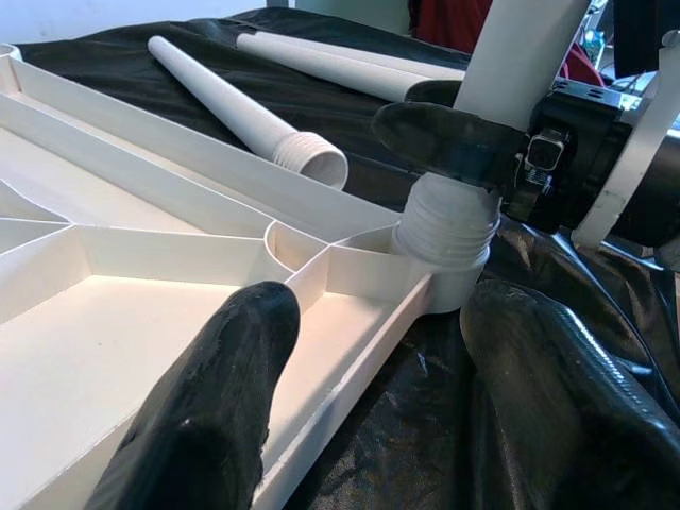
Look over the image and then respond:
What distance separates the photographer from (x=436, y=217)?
0.665ft

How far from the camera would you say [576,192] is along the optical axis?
0.554ft

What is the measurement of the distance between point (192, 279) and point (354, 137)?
0.230 metres

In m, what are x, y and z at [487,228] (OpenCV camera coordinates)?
(0.068, -0.011, 0.204)

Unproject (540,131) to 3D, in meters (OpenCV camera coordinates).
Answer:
(0.077, -0.047, 0.167)

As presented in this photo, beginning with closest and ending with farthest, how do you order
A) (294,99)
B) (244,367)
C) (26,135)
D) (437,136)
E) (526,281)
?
(244,367), (437,136), (526,281), (26,135), (294,99)

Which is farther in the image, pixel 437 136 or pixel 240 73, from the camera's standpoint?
pixel 240 73

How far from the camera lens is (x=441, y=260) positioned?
0.211 metres

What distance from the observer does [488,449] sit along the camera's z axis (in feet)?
0.567

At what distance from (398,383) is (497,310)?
0.124 metres

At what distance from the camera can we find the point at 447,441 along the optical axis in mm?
177

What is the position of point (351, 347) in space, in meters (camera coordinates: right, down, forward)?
(0.004, 0.043, 0.194)

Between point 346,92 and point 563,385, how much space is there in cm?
46.0

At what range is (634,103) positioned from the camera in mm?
162

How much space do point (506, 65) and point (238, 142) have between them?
280 mm

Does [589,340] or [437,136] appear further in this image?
[437,136]

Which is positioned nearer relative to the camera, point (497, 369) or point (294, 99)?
point (497, 369)

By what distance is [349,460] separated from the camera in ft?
0.567

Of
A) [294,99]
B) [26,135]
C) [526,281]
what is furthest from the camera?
[294,99]

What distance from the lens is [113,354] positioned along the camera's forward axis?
0.181 meters

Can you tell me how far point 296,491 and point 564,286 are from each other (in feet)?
0.622

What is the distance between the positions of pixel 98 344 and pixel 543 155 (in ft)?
0.649

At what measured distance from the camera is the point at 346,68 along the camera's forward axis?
1.558 feet
